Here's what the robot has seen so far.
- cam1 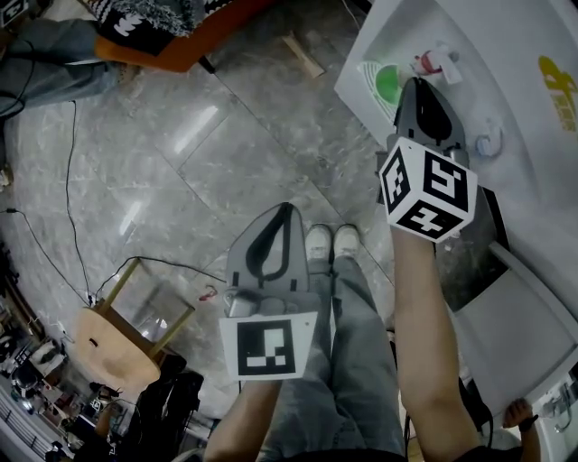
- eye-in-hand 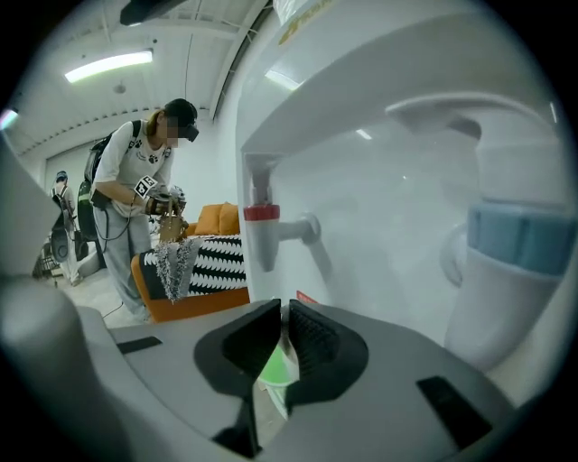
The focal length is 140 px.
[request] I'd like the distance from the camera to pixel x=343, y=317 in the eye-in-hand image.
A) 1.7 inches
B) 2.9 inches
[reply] B
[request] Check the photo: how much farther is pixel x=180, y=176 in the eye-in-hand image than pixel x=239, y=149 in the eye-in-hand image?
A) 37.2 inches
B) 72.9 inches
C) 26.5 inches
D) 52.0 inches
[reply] B
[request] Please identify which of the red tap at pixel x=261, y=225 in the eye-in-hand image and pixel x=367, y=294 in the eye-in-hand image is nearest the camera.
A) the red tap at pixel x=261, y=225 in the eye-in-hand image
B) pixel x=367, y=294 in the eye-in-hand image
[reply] B
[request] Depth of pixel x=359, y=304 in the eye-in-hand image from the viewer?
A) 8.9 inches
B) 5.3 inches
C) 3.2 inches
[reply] C
